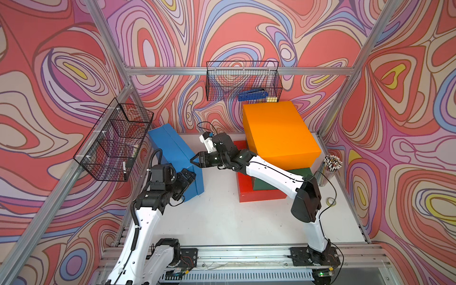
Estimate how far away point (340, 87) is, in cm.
100.1
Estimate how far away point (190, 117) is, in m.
1.17
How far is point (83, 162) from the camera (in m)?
0.63
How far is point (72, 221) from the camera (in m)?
0.62
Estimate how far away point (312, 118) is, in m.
1.19
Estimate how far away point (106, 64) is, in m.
0.79
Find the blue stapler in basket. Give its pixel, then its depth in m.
(246, 95), 0.830 m
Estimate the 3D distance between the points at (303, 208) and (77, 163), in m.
0.75
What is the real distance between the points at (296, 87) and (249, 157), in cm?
65.1
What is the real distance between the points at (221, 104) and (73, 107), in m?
0.71
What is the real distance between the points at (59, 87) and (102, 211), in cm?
51.3
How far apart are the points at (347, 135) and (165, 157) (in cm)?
98.7
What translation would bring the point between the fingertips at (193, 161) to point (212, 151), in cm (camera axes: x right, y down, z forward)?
8.8, -4.1, -5.5
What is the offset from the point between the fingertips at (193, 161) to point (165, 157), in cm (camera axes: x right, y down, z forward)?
-12.5, -1.6, 0.0
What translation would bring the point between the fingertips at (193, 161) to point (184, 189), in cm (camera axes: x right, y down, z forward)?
-1.7, 10.4, -8.8
